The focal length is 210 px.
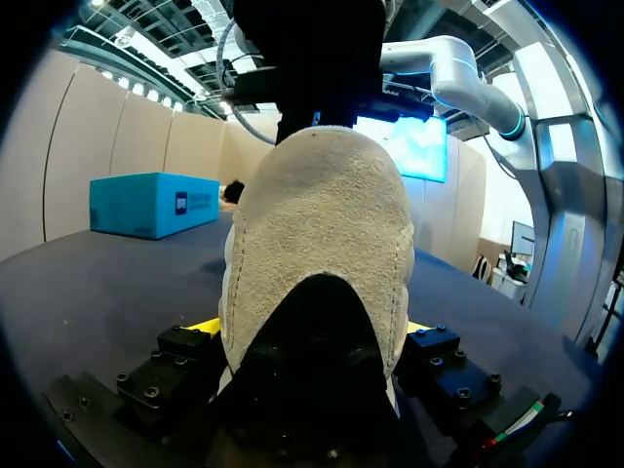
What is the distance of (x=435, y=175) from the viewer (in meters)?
1.58

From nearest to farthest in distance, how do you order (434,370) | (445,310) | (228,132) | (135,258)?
(434,370) → (445,310) → (135,258) → (228,132)

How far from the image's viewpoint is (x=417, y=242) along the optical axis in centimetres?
212.6

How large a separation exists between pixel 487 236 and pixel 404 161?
183.6 centimetres

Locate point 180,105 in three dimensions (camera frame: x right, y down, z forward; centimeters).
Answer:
(-347.2, -356.5, 385.1)

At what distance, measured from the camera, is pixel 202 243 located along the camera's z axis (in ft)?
1.22

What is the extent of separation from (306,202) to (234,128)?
115.40 inches

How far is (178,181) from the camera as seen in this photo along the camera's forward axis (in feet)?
1.32

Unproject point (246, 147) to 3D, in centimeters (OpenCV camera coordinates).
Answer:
(-81.1, -115.0, 234.2)

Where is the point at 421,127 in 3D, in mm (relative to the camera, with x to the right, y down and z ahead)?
(1053, -1054, 1536)

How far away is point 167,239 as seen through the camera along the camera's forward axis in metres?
0.36

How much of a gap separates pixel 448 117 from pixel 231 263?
15.998ft

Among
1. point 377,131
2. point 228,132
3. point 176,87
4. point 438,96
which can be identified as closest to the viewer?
point 438,96

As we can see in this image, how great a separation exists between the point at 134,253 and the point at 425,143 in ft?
6.90

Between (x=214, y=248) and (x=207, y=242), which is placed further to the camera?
(x=207, y=242)

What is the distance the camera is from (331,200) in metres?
0.06

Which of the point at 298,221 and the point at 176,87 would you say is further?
the point at 176,87

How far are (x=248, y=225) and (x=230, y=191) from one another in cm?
172.4

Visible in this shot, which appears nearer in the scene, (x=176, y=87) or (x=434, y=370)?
(x=434, y=370)

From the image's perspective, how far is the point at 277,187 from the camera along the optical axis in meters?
0.06

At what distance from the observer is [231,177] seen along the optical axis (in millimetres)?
2438

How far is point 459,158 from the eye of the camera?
192.4 centimetres

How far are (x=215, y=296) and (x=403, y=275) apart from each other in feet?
0.60
